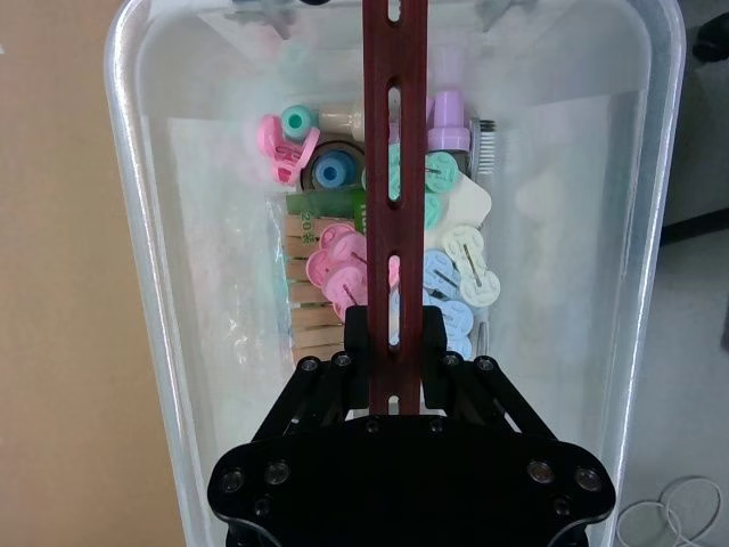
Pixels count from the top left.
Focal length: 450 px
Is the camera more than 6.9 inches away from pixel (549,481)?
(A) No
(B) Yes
A
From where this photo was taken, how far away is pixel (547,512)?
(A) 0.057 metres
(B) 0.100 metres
B
